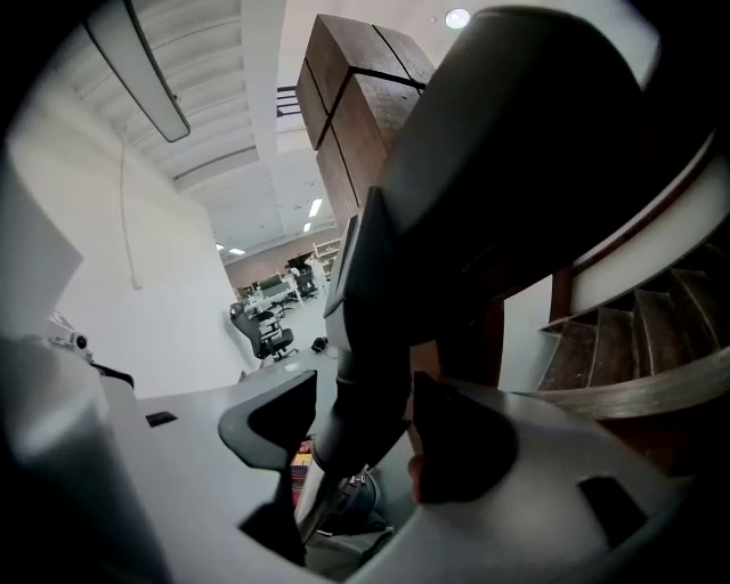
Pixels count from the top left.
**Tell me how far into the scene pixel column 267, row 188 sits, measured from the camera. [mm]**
2624 millimetres.

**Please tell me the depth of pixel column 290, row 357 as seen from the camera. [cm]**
209.8 centimetres.

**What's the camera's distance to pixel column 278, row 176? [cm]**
233.3 centimetres.

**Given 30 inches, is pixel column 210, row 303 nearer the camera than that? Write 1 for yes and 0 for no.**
0

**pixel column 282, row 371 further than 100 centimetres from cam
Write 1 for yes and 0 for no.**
1

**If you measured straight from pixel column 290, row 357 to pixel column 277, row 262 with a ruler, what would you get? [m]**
3.562 metres.

